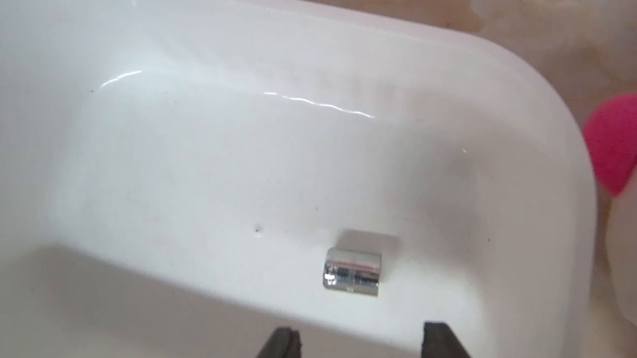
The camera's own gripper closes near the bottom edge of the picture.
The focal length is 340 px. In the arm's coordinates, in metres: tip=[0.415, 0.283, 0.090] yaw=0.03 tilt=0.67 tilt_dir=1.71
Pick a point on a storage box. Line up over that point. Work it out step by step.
Storage box: pixel (24, 69)
Where the gripper would land: (369, 305)
Gap right in the image ≈ -0.160 m
Gap up in the image ≈ 0.099 m
Image right, in the arm's axes = (cos(yaw), sin(yaw)) = (cos(0.03), sin(0.03)) = (1.000, 0.030)
Image up, in the arm's axes = (-sin(yaw), cos(yaw)) = (-0.030, 1.000)
Move = gap right * image right + gap up * image up = -0.160 * (1.000, 0.030) + 0.099 * (-0.030, 1.000) = (-0.163, 0.094) m
New position = tip + move = (0.415, 0.283) + (-0.163, 0.094) = (0.252, 0.377) m
Distance to move = sqrt((-0.163)^2 + 0.094^2) = 0.188 m
Lined up to begin with (within 0.02 m)? 0.188 >= 0.02, so no
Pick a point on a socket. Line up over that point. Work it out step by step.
Socket: pixel (353, 272)
Where the gripper would land: (369, 305)
Gap right in the image ≈ -0.007 m
Gap up in the image ≈ 0.015 m
Image right, in the arm's axes = (cos(yaw), sin(yaw)) = (cos(0.03), sin(0.03)) = (1.000, 0.030)
Image up, in the arm's axes = (-sin(yaw), cos(yaw)) = (-0.030, 1.000)
Move = gap right * image right + gap up * image up = -0.007 * (1.000, 0.030) + 0.015 * (-0.030, 1.000) = (-0.007, 0.015) m
New position = tip + move = (0.415, 0.283) + (-0.007, 0.015) = (0.408, 0.298) m
Distance to move = sqrt((-0.007)^2 + 0.015^2) = 0.017 m
Lined up to begin with (within 0.02 m)? 0.017 < 0.02, so yes
